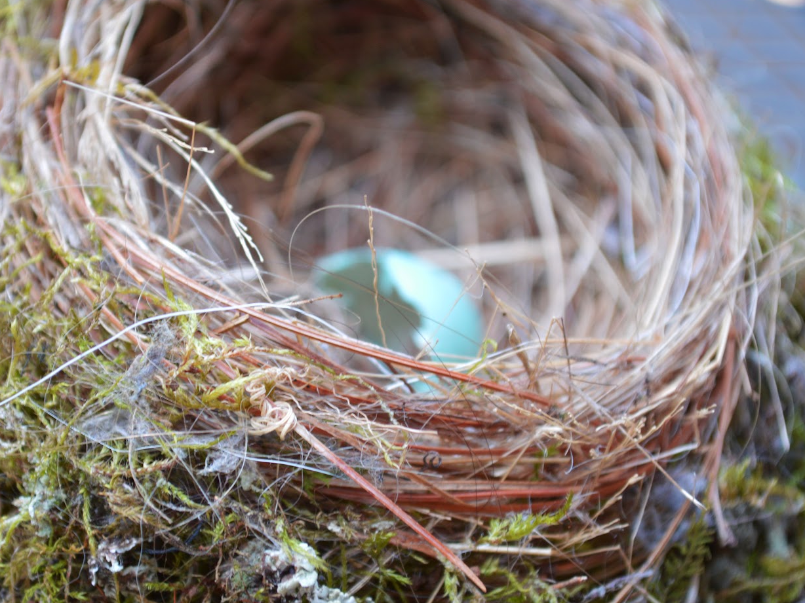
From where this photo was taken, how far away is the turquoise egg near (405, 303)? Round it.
11 centimetres, roughly.
